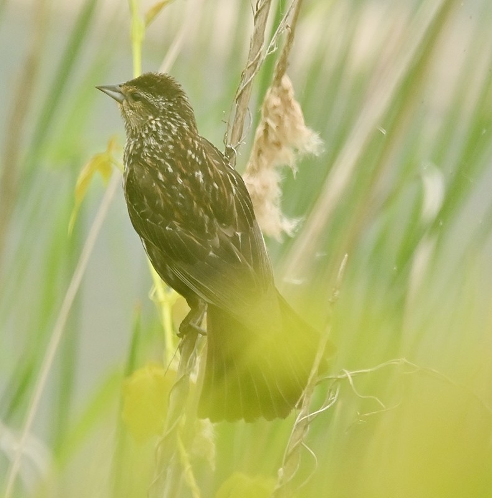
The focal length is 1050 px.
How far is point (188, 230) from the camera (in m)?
0.519
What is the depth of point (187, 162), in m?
0.539
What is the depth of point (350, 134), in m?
0.522
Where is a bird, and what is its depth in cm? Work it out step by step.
Position in the image: (211, 254)
Edges: (136, 78), (278, 416)
Size in the image = √((278 − 136)² + (416 − 78)²) = 367 px
Physical size ≈ 17.9 cm
Distance = focal length × physical size ÷ size in the image = 1050 × 17.9 ÷ 367 = 51.2 cm
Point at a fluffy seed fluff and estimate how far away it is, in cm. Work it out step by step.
Position in the image: (277, 154)
Edges: (267, 234), (288, 77)
Size in the image = √((288 − 267)² + (234 − 77)²) = 158 px
Physical size ≈ 7.4 cm
Distance = focal length × physical size ÷ size in the image = 1050 × 7.4 ÷ 158 = 49.2 cm
